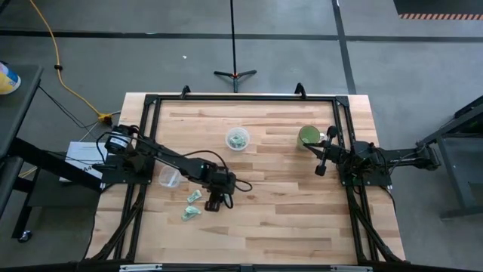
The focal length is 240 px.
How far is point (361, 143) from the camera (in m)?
0.79
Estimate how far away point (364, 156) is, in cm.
77.5
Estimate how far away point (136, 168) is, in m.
0.89
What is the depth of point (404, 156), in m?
0.85
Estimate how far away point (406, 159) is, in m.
0.85
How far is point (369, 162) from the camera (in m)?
0.82
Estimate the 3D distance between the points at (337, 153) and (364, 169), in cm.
17.9
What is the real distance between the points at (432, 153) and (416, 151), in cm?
10.1
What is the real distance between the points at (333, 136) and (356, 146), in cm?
9.6
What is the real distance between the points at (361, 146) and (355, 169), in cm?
16.4
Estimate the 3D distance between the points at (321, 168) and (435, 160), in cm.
43.2
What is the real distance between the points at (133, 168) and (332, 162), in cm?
71.1
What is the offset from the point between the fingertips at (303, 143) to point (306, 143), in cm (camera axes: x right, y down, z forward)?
0.7, 0.0, -0.8
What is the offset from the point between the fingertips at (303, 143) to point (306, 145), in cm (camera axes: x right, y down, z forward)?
0.6, 0.5, -0.8
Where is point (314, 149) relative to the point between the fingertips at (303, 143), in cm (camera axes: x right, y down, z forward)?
3.4, 2.2, -1.9
